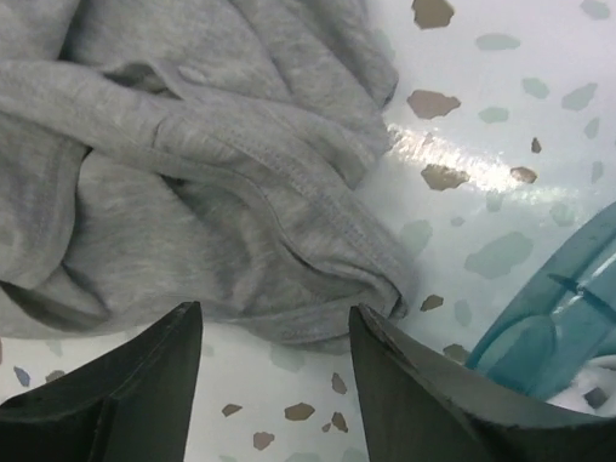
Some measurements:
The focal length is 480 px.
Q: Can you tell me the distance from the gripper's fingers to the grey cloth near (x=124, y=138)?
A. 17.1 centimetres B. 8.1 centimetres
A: B. 8.1 centimetres
